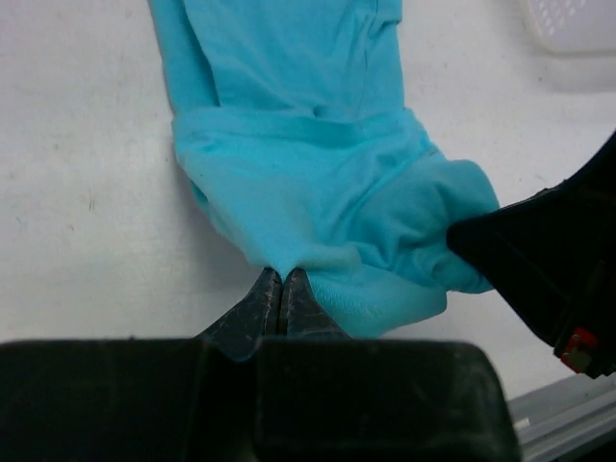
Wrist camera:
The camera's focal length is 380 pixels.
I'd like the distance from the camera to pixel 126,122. Around 26.3 cm.
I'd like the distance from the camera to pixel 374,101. Around 32.1 cm.
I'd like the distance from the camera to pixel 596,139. Around 42.0 cm.
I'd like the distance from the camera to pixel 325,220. Around 23.3 cm.
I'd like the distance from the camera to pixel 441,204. Around 20.4 cm.
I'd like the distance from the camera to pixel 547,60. Around 42.5 cm.
